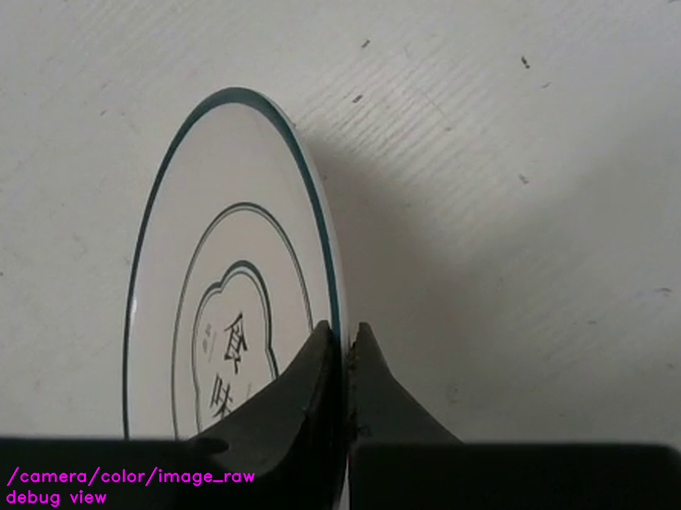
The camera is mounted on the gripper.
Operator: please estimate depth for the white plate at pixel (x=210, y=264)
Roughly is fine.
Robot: 0.23 metres
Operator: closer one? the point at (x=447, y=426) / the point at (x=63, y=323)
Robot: The point at (x=447, y=426)
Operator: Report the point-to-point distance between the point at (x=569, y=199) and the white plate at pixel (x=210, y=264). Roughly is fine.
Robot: 0.14 metres
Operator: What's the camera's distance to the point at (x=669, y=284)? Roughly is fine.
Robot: 0.21 metres
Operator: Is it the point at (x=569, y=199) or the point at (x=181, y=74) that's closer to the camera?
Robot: The point at (x=569, y=199)
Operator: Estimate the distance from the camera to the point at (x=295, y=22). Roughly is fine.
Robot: 0.25 metres
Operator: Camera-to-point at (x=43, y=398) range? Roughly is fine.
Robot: 0.29 metres
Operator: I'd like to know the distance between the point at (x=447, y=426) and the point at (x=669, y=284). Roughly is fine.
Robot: 0.10 metres
